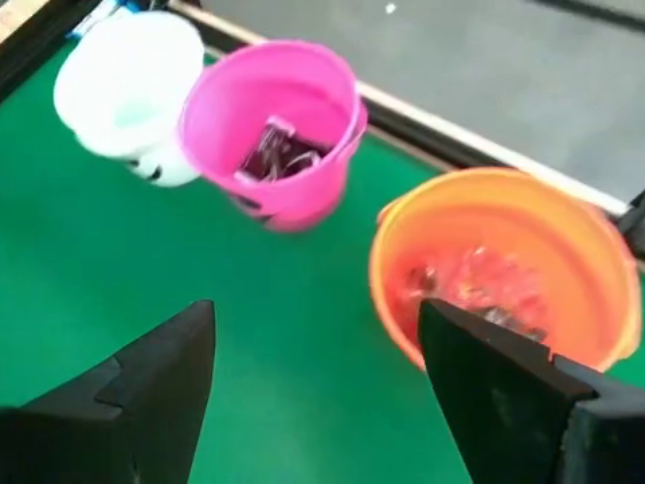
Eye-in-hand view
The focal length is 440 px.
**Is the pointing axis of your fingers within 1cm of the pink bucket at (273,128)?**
no

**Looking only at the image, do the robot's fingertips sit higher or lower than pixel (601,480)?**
higher

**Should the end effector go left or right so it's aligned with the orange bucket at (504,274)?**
right

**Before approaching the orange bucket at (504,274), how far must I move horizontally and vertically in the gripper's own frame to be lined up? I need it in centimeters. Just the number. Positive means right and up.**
(15.5, -8.2)

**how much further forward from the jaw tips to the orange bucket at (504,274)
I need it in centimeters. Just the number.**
20.4

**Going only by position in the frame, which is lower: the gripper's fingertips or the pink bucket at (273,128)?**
the gripper's fingertips

